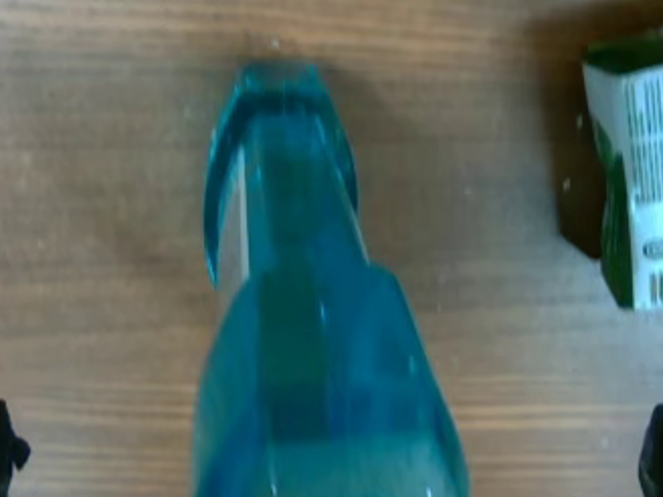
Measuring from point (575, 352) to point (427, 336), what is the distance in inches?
2.39

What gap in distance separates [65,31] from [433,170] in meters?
0.11

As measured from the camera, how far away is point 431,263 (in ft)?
0.73

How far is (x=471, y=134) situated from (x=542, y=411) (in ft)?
0.43

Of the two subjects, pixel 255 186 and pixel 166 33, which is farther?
pixel 166 33

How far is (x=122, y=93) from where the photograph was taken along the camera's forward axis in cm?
17.9

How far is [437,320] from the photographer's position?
0.24 metres

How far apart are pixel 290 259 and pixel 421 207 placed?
0.12 meters

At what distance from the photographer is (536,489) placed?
0.30m

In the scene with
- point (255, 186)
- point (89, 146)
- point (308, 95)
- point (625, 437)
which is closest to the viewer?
point (255, 186)

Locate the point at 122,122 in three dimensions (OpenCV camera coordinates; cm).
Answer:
(-5.9, -3.6, 18.3)

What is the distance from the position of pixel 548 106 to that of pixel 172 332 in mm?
143

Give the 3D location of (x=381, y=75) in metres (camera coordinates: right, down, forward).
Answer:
(0.014, -0.049, 0.185)

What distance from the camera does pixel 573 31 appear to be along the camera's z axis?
0.603ft

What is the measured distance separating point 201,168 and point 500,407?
0.15m

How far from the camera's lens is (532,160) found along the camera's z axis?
20.6 cm

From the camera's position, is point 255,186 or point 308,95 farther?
point 308,95

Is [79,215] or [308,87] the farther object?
[79,215]

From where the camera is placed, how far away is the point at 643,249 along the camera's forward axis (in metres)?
0.19

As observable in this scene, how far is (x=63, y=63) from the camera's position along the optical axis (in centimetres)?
17.2

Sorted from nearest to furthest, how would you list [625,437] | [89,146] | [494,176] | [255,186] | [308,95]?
[255,186]
[308,95]
[89,146]
[494,176]
[625,437]

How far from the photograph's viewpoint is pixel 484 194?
21.1 cm

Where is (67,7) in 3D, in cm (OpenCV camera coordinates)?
(-6.8, -6.2, 16.4)
